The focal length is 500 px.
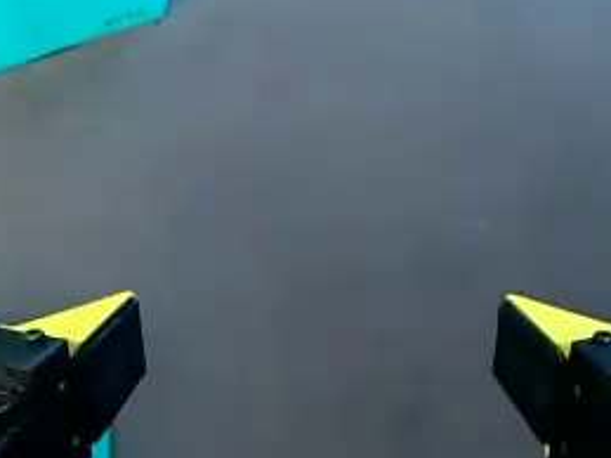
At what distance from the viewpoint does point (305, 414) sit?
0.282 meters

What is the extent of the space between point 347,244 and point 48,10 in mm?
425

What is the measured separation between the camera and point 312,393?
28.7 cm

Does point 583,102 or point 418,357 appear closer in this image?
point 418,357

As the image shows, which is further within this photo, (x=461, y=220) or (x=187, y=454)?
(x=461, y=220)

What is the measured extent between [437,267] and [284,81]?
0.210 metres

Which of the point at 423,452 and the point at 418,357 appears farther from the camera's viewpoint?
the point at 418,357

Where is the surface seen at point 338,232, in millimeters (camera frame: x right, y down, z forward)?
(22, 3, 333)

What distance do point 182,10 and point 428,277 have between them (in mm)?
394

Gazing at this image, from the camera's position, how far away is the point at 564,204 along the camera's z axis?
298mm

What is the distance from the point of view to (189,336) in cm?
32.2

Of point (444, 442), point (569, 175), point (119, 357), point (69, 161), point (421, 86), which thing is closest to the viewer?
point (119, 357)

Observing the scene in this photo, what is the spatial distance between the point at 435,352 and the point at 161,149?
27.0 cm

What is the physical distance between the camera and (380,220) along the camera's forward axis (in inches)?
12.93

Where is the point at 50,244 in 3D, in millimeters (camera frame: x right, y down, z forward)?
(-214, 22, 386)

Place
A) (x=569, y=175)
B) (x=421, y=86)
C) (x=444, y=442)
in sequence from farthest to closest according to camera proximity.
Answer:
(x=421, y=86) > (x=569, y=175) > (x=444, y=442)

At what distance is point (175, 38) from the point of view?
0.476m

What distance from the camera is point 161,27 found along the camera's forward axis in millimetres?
494

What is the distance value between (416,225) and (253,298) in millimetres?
115

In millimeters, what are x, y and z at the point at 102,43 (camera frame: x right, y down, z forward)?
(-235, -200, 507)

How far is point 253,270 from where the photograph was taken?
0.334 m

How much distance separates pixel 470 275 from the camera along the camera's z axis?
0.970 ft

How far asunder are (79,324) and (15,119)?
495 mm
